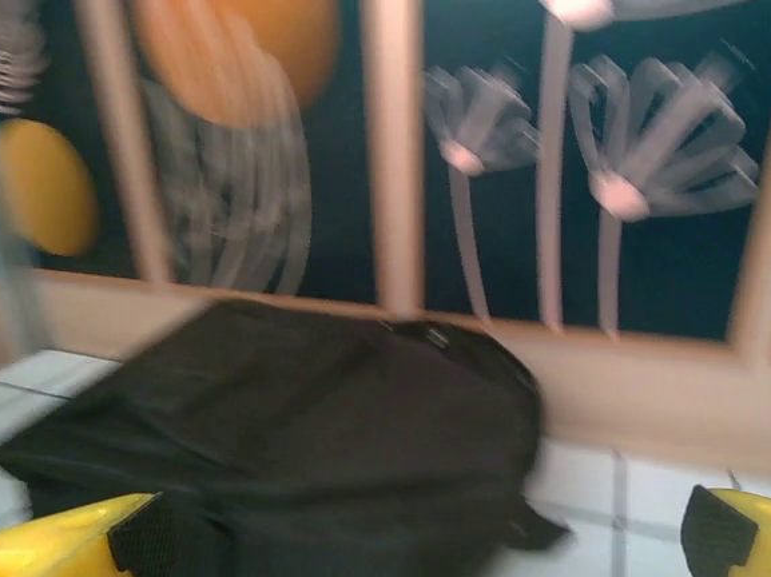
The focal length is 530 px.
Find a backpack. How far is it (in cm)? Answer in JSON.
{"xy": [286, 494], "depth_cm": 32.3}
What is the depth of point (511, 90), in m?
0.472
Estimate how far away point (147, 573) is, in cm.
8.6
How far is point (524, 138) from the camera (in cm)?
48.2
